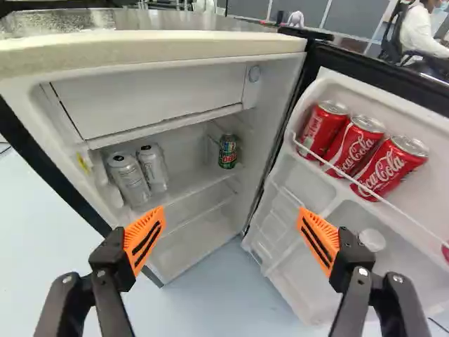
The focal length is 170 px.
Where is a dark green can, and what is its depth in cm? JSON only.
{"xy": [228, 150], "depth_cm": 54.7}
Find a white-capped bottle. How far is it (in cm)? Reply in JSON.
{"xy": [372, 241], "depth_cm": 30.7}
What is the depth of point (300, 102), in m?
0.297
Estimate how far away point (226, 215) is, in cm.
86.3
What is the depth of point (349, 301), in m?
0.088
